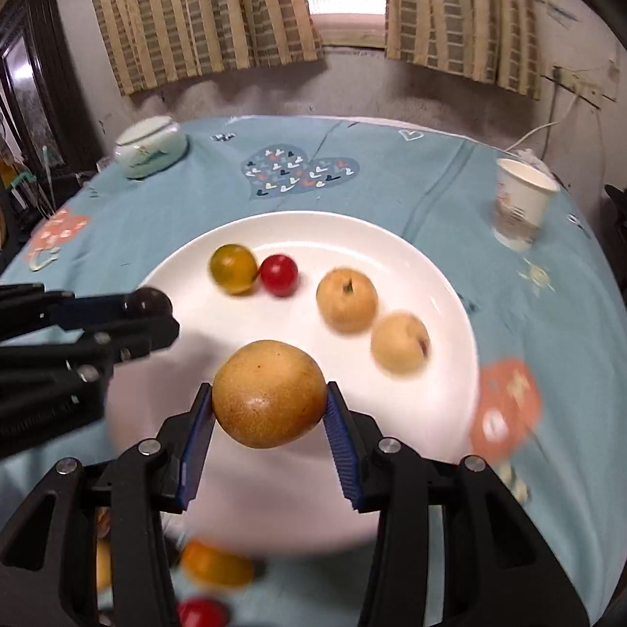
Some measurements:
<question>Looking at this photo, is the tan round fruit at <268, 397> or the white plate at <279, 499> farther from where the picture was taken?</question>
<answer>white plate</answer>
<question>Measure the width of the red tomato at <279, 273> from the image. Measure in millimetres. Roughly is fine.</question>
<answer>29</answer>
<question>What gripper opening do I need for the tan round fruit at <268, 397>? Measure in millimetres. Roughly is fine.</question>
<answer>42</answer>
